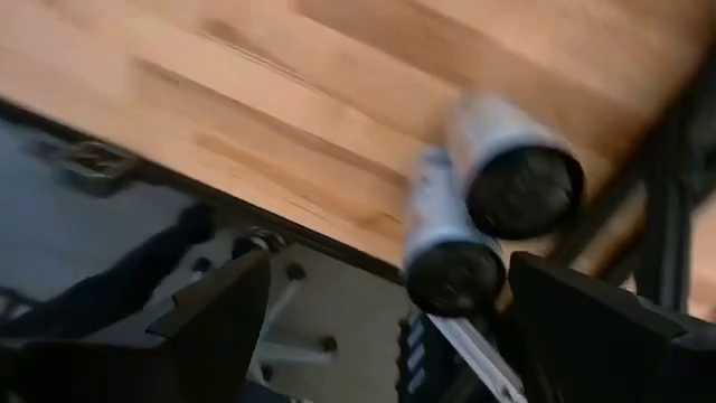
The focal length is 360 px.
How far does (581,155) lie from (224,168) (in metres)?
0.332

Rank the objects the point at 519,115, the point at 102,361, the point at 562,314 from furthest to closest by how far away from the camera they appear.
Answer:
the point at 519,115
the point at 562,314
the point at 102,361

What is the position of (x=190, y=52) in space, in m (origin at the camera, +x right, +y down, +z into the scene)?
(-0.152, -0.129, 0.313)

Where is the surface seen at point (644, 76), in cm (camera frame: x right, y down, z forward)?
(22.0, -9.8, 28.3)

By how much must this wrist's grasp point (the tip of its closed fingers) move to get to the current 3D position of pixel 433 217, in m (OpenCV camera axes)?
(0.028, -0.009, 0.095)

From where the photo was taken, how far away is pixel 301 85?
0.315m

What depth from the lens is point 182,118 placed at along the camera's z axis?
341 mm

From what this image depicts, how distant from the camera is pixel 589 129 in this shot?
0.306 m

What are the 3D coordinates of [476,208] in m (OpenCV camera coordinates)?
(0.054, 0.004, 0.179)

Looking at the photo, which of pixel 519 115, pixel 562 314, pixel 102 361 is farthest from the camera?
pixel 519 115

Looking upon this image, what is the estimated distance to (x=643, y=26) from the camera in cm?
26.9

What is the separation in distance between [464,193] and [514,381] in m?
0.230

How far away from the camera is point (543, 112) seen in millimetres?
304

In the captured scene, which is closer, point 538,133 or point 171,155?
point 538,133

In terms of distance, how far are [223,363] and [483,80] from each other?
289mm

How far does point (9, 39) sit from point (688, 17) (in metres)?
0.563

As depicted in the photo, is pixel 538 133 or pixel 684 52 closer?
pixel 538 133

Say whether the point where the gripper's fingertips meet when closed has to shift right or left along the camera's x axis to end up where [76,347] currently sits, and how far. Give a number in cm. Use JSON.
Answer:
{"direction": "left", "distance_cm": 4.4}

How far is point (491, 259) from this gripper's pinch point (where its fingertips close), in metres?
0.102

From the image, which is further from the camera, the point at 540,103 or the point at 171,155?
the point at 171,155

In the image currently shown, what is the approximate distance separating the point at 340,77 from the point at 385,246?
0.172 meters

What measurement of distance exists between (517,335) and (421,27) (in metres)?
0.293

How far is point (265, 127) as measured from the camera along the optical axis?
0.335 meters

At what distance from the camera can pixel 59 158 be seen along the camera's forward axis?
330 mm

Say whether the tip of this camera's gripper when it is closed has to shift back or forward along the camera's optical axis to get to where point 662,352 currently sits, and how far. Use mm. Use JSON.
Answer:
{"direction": "back", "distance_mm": 50}

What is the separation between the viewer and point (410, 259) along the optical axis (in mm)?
198

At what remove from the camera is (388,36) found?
0.291 metres
